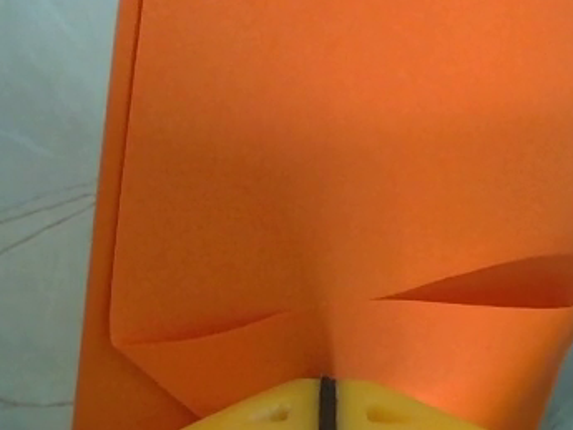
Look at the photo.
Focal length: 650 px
How far away does pixel 329,377 sit from the point where this was shot?
Roughly 9.5 centimeters from the viewpoint.
Depth reading at pixel 333,410?
Roughly 8.1 centimeters from the viewpoint.
Say the depth of pixel 148,359.
Close to 7.6 centimeters.
Estimate the true distance between pixel 95,359 and pixel 238,387.
It's about 2.1 centimeters.
